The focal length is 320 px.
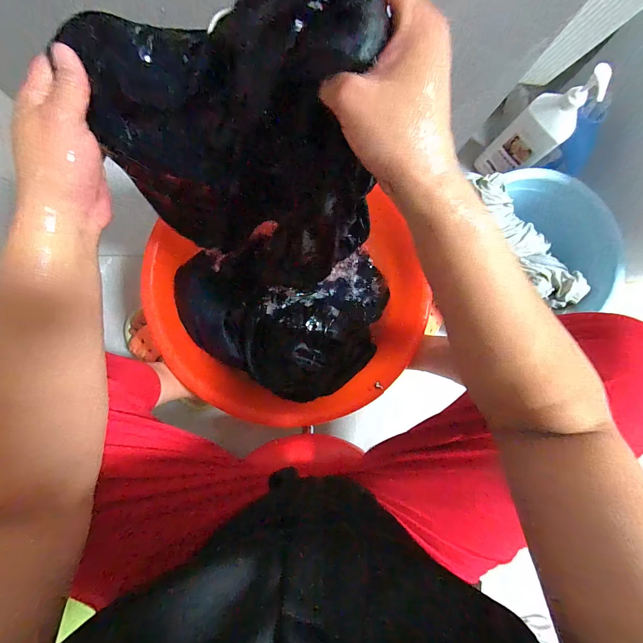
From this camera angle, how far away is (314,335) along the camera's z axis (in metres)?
0.603

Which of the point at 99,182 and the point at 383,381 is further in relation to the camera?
the point at 383,381

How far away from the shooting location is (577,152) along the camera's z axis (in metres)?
0.665

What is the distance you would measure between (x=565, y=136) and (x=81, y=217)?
80.9cm

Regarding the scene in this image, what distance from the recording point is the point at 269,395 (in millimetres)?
572

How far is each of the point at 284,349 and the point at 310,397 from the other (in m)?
0.100

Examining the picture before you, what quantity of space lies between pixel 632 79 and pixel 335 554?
984mm

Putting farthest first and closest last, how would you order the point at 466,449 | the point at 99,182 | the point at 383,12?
the point at 466,449 > the point at 99,182 > the point at 383,12

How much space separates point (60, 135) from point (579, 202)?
2.881ft

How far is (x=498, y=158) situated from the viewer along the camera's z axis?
0.722m

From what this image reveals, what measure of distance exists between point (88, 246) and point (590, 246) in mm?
873

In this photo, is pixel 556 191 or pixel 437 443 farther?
pixel 556 191

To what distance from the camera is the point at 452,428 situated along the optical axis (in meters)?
0.376

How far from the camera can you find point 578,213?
0.686 meters

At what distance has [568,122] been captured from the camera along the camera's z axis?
0.599 m

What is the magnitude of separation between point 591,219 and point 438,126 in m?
0.702

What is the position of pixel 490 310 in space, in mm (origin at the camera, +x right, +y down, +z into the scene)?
(113, -7, 211)

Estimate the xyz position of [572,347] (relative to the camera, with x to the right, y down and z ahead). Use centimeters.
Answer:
(17.9, 1.9, 22.5)

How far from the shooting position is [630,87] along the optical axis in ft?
2.092

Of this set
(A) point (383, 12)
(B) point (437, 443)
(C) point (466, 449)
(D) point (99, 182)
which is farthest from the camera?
(B) point (437, 443)

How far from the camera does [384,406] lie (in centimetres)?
70.0

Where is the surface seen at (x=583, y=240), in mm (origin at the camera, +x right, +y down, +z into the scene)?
(568, -176, 685)

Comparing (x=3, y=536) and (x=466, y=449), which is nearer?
(x=3, y=536)
